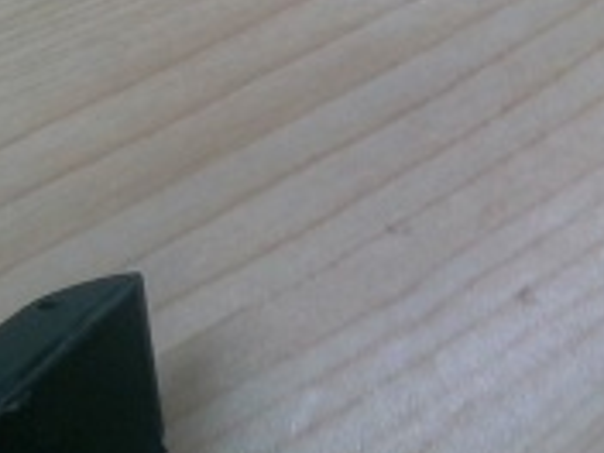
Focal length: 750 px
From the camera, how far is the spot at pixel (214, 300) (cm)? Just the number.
10.7
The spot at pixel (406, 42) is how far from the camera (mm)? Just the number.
125
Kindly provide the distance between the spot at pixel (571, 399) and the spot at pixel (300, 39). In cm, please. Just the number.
7.4
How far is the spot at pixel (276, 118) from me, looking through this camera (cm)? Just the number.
12.1
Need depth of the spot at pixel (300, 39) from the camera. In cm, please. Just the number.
12.8
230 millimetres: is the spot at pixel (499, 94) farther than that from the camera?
No.
